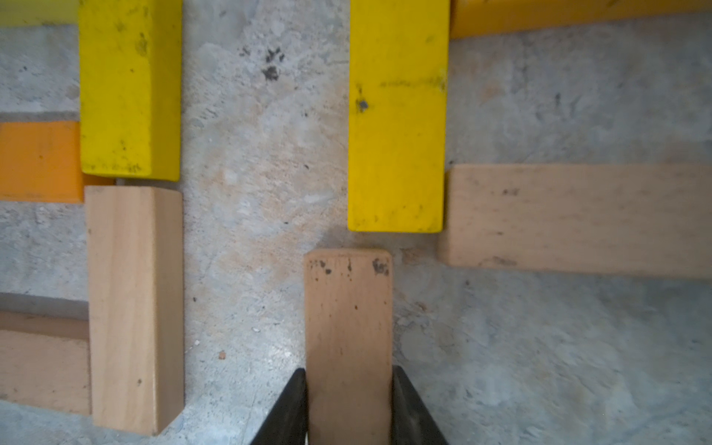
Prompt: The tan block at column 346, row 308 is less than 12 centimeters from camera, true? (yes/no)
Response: Yes.

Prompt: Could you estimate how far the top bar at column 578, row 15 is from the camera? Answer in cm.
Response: 7.7 centimeters.

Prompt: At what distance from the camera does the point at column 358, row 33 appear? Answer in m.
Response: 0.077 meters.

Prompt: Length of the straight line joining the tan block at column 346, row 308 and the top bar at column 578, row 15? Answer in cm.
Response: 11.1 centimeters.

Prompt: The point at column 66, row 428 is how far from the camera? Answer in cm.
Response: 12.2 centimeters.

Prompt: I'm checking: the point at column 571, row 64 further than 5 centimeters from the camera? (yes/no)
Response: Yes.

